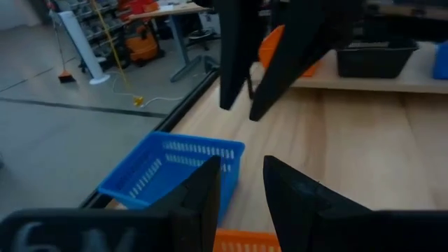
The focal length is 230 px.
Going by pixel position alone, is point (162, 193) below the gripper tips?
yes
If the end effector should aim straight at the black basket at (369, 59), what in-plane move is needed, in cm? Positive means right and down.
21.6, -3.5
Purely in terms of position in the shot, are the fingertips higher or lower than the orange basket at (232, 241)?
higher
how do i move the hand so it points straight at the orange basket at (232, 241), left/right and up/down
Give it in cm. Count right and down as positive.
-0.4, 10.5
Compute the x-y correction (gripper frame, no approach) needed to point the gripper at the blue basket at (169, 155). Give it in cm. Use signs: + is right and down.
-9.9, 10.4
